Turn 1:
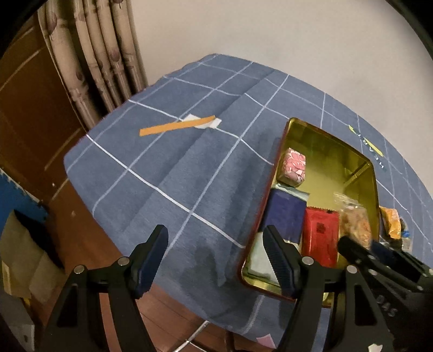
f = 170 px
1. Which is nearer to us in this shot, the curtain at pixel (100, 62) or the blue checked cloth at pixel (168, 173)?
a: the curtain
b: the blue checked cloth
b
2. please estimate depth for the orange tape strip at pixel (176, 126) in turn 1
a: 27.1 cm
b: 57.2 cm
a
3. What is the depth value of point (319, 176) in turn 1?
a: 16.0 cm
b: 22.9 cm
b
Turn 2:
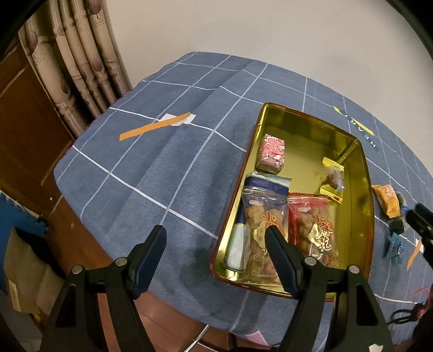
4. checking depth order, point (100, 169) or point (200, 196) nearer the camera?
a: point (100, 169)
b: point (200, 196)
b
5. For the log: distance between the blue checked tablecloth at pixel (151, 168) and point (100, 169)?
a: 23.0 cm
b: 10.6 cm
b
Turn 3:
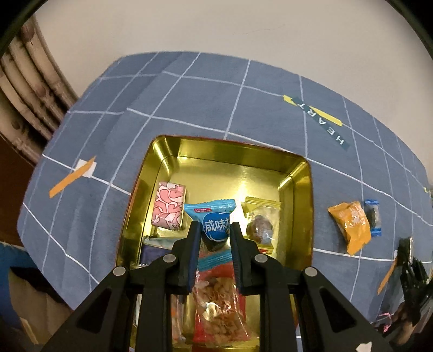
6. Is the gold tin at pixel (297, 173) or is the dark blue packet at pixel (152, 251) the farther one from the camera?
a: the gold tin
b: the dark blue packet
a
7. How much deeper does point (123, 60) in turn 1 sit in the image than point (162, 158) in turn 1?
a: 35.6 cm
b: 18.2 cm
a
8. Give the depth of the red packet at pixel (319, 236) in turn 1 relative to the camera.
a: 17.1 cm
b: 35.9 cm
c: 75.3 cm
a
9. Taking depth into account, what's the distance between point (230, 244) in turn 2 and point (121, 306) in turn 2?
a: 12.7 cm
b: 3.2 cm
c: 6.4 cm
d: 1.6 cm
a
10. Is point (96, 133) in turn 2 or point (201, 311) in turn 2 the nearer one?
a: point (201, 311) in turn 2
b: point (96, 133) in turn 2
a
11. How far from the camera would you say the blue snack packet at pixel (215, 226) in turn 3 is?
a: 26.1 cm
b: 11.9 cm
b
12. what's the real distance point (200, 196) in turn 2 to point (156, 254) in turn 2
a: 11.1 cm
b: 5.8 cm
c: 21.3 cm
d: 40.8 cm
a
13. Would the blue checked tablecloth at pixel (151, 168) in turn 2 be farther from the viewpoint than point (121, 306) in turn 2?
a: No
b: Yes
b
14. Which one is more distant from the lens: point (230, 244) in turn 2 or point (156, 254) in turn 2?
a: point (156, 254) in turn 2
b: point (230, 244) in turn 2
b
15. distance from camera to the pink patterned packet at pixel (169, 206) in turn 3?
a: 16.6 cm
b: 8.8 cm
a
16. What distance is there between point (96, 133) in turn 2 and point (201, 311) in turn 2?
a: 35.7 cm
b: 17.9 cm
a
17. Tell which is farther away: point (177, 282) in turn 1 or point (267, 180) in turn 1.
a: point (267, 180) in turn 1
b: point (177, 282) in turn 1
a
